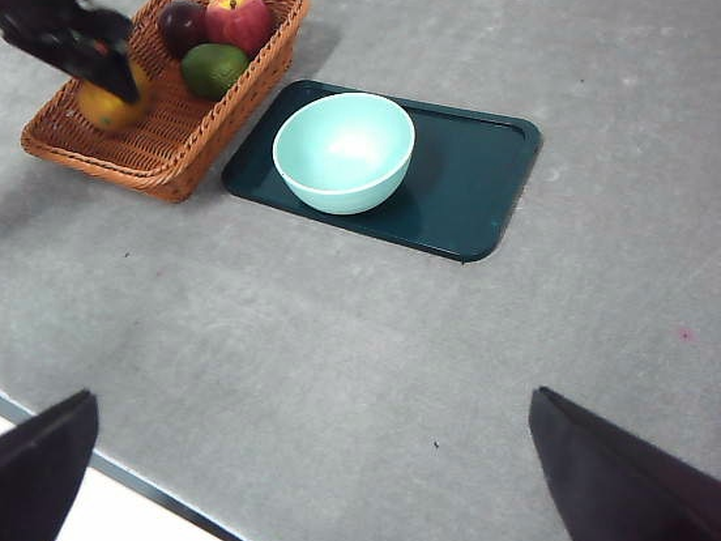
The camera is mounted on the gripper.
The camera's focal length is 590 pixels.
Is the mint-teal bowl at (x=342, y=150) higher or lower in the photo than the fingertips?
higher

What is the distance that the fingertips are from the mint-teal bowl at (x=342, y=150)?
44.3 cm

